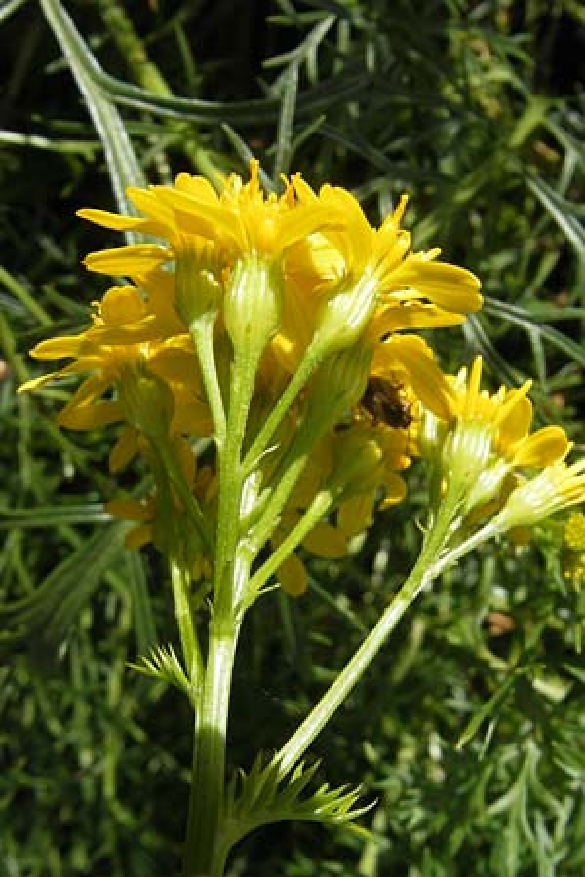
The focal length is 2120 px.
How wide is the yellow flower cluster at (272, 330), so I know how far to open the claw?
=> Around 1 inch
